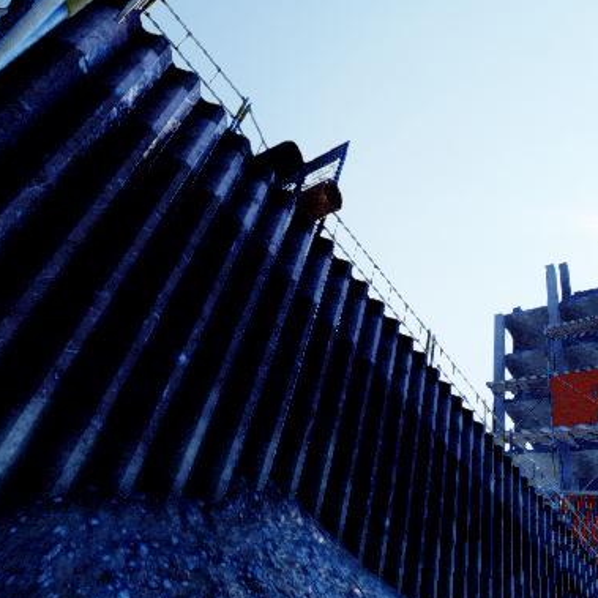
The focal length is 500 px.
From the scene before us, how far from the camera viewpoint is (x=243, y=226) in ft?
20.3

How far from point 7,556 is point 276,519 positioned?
270 cm

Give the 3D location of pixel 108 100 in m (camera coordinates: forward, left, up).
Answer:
(5.05, 1.94, 1.99)

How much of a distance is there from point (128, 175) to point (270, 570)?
393 centimetres

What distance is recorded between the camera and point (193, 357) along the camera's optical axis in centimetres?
515

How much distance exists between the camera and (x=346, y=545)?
20.8 ft

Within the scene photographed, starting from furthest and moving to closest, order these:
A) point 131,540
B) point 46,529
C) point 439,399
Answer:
point 439,399, point 131,540, point 46,529

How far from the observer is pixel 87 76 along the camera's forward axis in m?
5.09

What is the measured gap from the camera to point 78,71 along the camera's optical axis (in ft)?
16.1

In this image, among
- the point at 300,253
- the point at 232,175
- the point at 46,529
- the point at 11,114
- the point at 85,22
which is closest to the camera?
the point at 46,529

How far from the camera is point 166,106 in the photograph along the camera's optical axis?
5.70m

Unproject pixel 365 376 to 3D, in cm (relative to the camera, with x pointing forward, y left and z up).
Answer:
(754, -96, -117)

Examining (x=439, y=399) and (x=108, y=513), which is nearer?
(x=108, y=513)

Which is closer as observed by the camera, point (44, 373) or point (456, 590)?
point (44, 373)

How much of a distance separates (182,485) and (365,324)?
4.37m

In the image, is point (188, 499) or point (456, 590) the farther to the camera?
point (456, 590)

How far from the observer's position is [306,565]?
4.69 meters

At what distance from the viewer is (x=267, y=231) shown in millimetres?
6665

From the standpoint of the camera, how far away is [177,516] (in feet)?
13.8

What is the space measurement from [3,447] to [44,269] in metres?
1.44

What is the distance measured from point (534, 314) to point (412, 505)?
3693 centimetres

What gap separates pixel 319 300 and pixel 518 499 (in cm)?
729

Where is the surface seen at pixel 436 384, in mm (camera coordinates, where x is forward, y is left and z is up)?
(9297, -2466, -1570)
